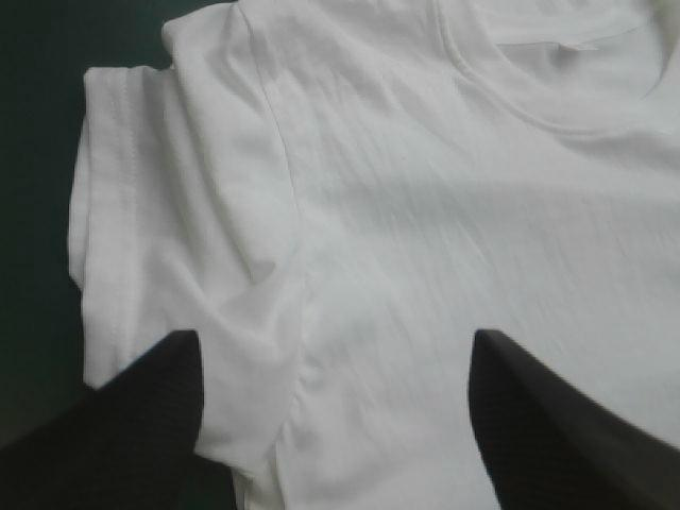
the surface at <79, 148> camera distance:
22.8 centimeters.
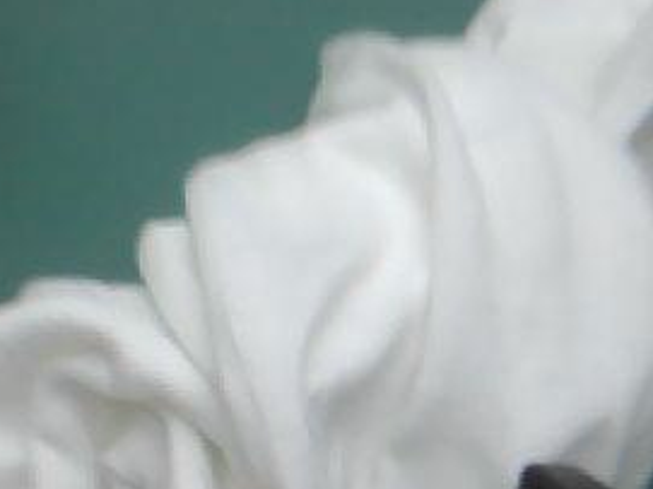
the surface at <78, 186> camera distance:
27.0 centimeters.
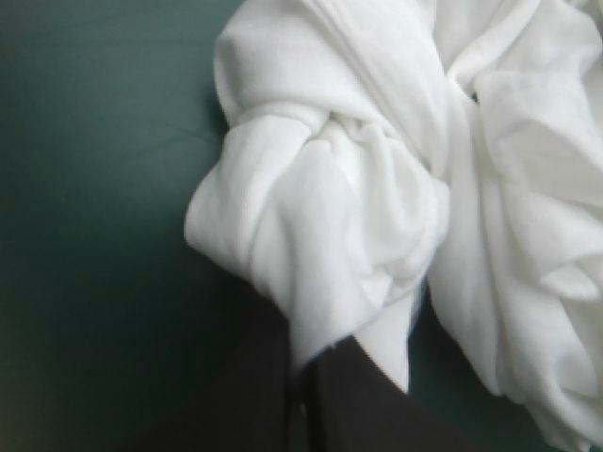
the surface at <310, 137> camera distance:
11.9 centimeters.
